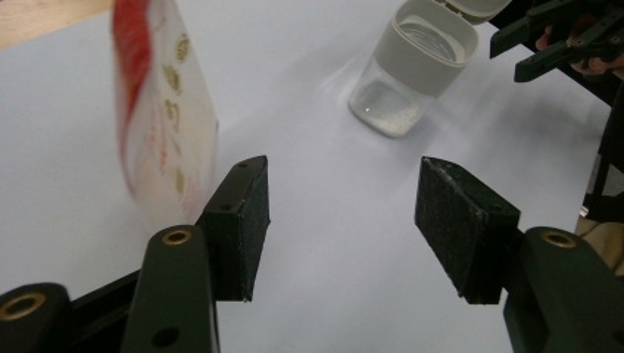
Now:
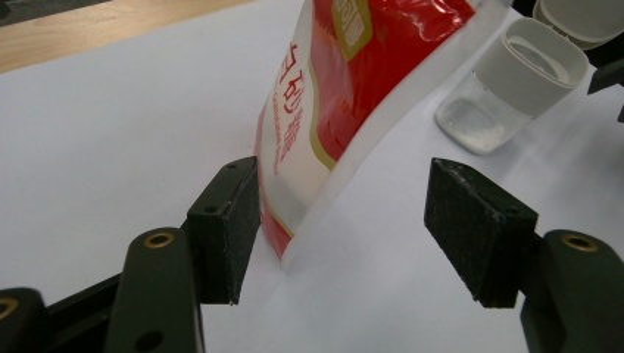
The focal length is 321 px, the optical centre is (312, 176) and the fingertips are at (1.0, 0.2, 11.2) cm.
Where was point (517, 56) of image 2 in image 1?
[411, 42]
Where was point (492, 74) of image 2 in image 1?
[391, 61]
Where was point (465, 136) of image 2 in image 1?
[378, 120]
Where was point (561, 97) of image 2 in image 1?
[457, 75]
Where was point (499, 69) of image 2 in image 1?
[397, 56]
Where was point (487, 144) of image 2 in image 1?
[400, 127]
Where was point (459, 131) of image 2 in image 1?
[373, 116]
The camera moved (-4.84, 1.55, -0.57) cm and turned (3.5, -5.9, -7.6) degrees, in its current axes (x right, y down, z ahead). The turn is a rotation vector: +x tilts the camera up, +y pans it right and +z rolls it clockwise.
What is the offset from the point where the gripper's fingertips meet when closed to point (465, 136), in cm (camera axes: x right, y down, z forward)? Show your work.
Match in image 1: (378, 120)
Lens distortion: small
Without the rotation = (378, 120) rotated by (-3.5, 5.9, 7.6) degrees = (418, 150)
Disparity in x = 418 - 465 = -47 px
Pixels from centre = 418 - 312 = 106 px
Depth = (focal length * move right - pixels from centre * move ahead) / disparity = (321 * (-4.84) - 106 * (-0.57)) / (-47) = (-1553.64 - (-60.42)) / (-47) = -1493.22 / (-47) = 31.8 cm
Right of the camera: about 15.3 cm
Down from the camera: about -4.1 cm
From the fingertips = (right, down, depth) - fingertips = (15.3, -4.1, 31.8) - (1.0, 0.2, 11.2) = (14.3, -4.3, 20.6) cm
Is that point where the fingertips would close? no
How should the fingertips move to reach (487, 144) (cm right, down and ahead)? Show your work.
Match in image 1: (400, 127)
Lens distortion: small
Without the rotation = (400, 127) rotated by (-3.5, 5.9, 7.6) degrees = (441, 160)
Disparity in x = 441 - 487 = -46 px
Pixels from centre = 441 - 312 = 129 px
Depth = (focal length * move right - pixels from centre * move ahead) / disparity = (321 * (-4.84) - 129 * (-0.57)) / (-46) = (-1553.64 - (-73.53)) / (-46) = -1480.11 / (-46) = 32.2 cm
Right of the camera: about 17.8 cm
Down from the camera: about -3.2 cm
From the fingertips = (right, down, depth) - fingertips = (17.8, -3.2, 32.2) - (1.0, 0.2, 11.2) = (16.8, -3.4, 21.0) cm
Is that point where the fingertips would close? no
